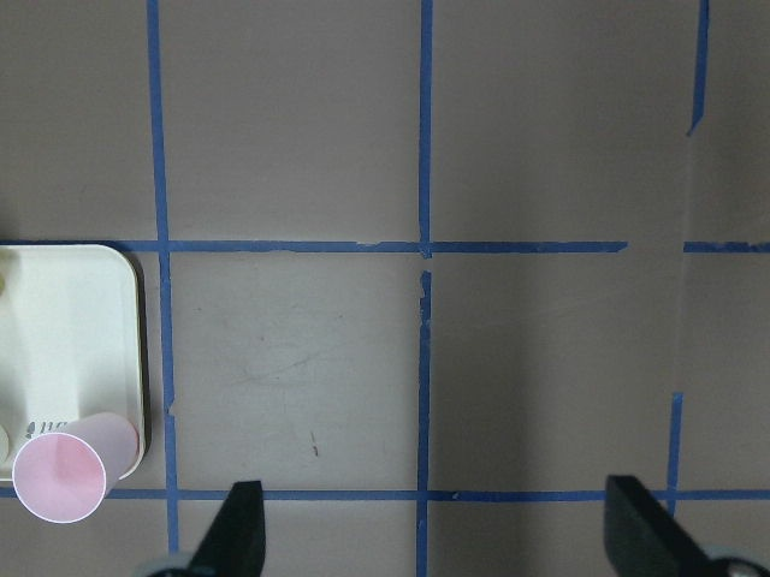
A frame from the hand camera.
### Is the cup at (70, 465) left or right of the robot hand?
Left.

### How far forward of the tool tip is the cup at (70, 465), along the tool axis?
0.306 m.

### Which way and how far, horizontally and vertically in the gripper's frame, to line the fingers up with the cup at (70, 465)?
0.290 m to the left and 0.130 m down.

